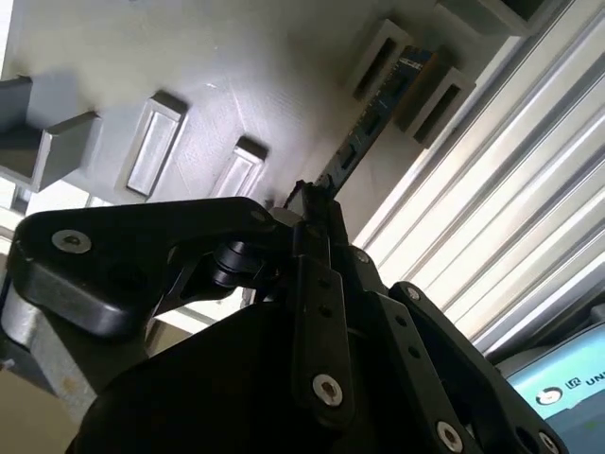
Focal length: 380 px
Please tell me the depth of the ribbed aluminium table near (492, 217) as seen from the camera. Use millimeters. around 231 mm
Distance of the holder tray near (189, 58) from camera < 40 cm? yep
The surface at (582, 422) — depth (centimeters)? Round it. around 28 cm
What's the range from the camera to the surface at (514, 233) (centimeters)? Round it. around 24 cm
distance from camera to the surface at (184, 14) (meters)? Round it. around 0.17 m
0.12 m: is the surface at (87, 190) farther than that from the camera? yep
